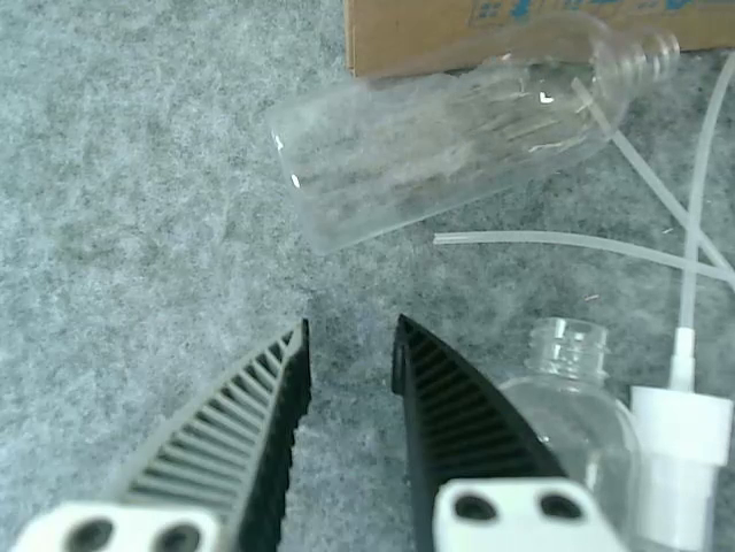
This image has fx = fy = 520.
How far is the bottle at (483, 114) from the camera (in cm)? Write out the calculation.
Physical size: about 13.4 cm
Edges: (289, 183), (678, 46)
Size in the image = sqrt((678 - 289)^2 + (183 - 46)^2) = 412 px
Distance from the camera = focal length * physical size / size in the image = 520 * 13.4 / 412 = 16.9 cm
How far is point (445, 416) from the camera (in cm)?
10.5
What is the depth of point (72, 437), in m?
0.165
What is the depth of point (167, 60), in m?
0.185
